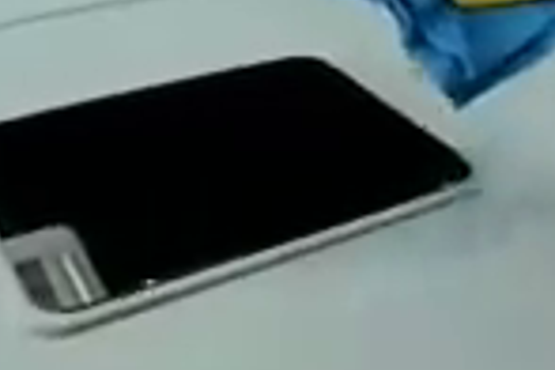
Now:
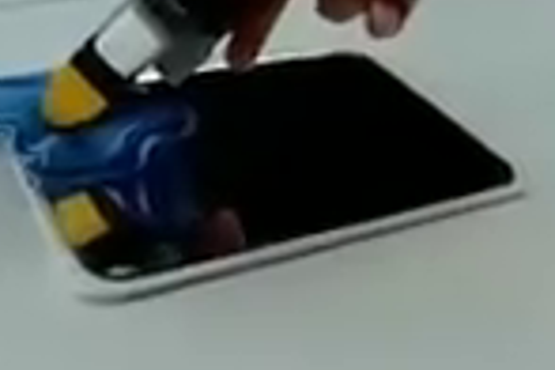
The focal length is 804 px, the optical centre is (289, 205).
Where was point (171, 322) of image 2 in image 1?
[139, 342]
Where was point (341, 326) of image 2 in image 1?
[306, 335]
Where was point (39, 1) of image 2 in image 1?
out of view
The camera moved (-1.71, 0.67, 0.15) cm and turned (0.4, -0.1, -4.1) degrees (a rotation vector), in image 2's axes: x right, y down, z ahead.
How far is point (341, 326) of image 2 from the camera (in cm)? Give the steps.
Same point in image 1: (306, 335)
Lens distortion: small
Without the rotation = (306, 335) rotated by (-0.4, 0.1, 4.1) degrees = (298, 342)
Disparity in x = 298 - 341 = -43 px
Pixels from centre = 298 - 289 = 9 px
Depth = (focal length × move right - pixels from centre × move ahead) / disparity = (804 × (-1.71) - 9 × 0.15) / (-43) = (-1374.84 - 1.35) / (-43) = -1376.19 / (-43) = 32.0 cm
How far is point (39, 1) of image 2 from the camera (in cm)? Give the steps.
Same point in image 1: out of view, so can't triangulate
Depth ≈ 54.7 cm
